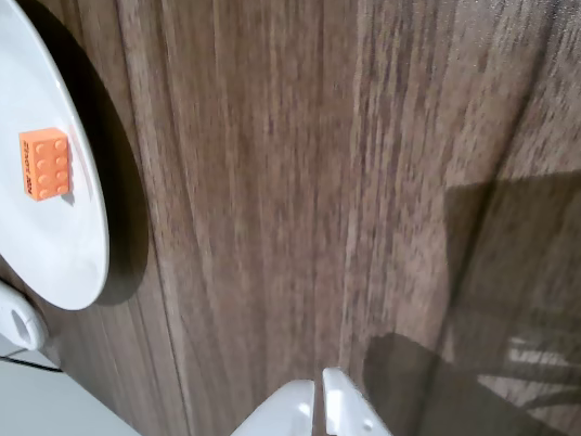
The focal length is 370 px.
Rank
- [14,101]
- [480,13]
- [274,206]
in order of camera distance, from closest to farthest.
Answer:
[480,13] < [274,206] < [14,101]

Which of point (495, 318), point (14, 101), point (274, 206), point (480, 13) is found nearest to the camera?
point (480, 13)

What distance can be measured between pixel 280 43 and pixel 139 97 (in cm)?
7.7

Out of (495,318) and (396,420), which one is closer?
(495,318)

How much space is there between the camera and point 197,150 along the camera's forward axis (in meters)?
0.159

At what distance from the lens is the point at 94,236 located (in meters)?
0.194

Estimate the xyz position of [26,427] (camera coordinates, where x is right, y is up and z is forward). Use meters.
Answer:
(-0.278, -0.221, 0.370)

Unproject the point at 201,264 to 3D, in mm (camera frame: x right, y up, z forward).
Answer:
(-44, -23, 183)

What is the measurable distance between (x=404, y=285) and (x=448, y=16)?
7.7 cm

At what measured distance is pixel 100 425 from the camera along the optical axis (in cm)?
37.7

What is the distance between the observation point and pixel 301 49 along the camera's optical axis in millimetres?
120

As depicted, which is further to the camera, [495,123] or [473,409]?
[473,409]

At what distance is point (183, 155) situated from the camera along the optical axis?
0.540 feet

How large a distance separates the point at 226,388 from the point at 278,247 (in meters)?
0.109

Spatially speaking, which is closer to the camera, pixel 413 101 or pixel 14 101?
pixel 413 101

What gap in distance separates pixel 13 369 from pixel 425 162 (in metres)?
0.520

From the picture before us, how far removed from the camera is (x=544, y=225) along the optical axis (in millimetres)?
99

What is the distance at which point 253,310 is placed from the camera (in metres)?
0.173

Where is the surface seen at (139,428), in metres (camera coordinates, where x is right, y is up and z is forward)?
(-0.131, -0.182, 0.309)

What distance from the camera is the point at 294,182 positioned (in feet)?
0.450

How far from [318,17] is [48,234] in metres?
0.230

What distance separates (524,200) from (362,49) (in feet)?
0.194

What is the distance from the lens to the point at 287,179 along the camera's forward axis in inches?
5.46
